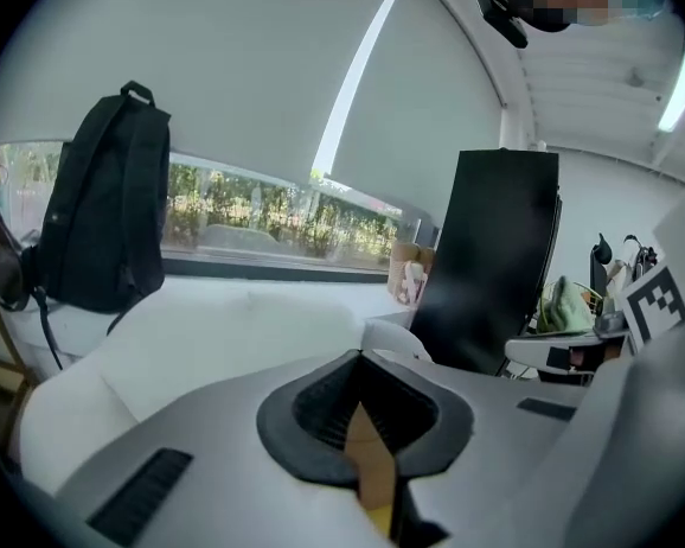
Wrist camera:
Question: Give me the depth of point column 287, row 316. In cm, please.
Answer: 30.1 cm

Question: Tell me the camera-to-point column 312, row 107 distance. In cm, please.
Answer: 44.7 cm

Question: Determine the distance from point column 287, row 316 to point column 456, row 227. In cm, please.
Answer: 58.4 cm

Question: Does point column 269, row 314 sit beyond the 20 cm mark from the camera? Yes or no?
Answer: yes

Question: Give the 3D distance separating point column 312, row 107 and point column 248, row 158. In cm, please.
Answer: 27.1 cm

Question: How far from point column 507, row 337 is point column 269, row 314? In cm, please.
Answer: 62.4 cm

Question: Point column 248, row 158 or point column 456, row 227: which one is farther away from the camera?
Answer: point column 456, row 227

